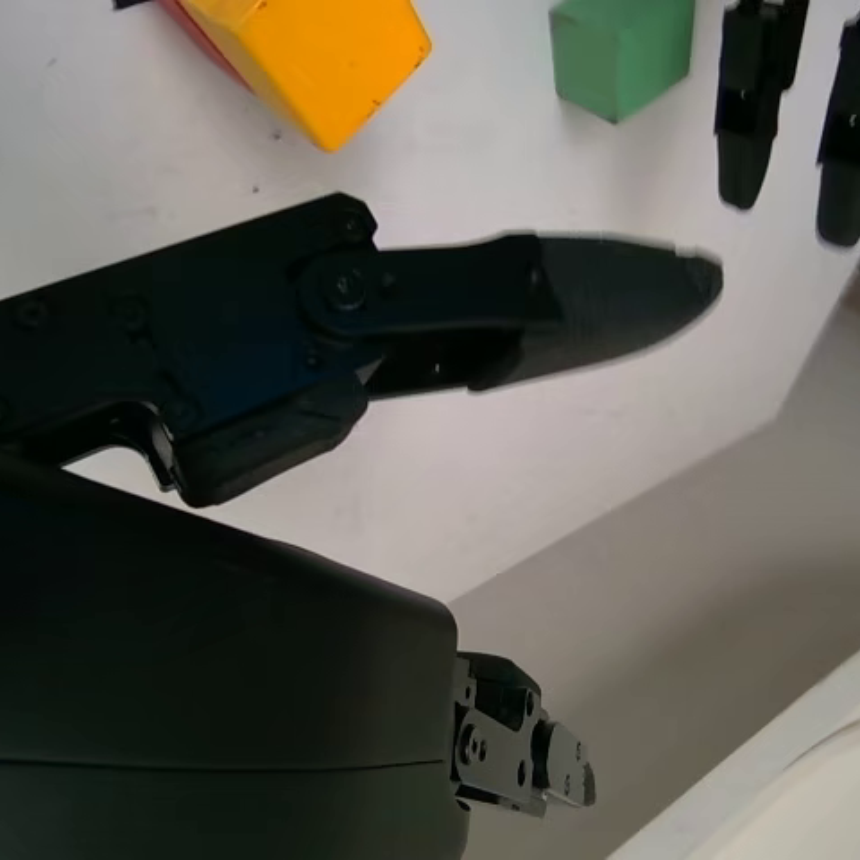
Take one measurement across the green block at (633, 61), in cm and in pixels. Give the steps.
Real size ≈ 6.3 cm
Edges: (554, 61), (688, 61)
Size in the image = 688 − 554 = 134 px
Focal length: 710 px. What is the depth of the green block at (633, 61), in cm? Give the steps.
Distance = focal length × real size / size in the image = 710 × 6.3 / 134 = 33.4 cm
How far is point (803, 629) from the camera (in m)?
0.948
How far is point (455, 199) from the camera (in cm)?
38.2
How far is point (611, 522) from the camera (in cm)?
81.0
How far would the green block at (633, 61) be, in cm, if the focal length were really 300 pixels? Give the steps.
Distance = focal length × real size / size in the image = 300 × 6.3 / 134 = 14.1 cm
